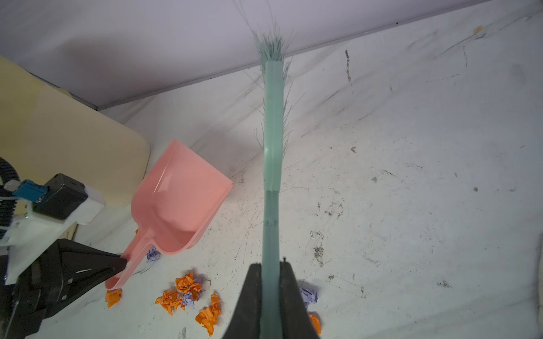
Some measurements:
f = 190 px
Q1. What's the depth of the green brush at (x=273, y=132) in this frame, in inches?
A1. Estimated at 3.8 in.

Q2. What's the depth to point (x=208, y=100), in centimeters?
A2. Close to 47.9 cm.

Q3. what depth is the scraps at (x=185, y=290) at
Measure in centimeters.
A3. About 34.4 cm from the camera.

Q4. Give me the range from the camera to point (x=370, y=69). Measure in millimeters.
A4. 354 mm from the camera.

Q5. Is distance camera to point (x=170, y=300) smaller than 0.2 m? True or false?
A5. false

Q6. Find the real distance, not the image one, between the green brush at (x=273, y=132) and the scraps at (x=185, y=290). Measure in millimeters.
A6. Roughly 370 mm in a straight line.

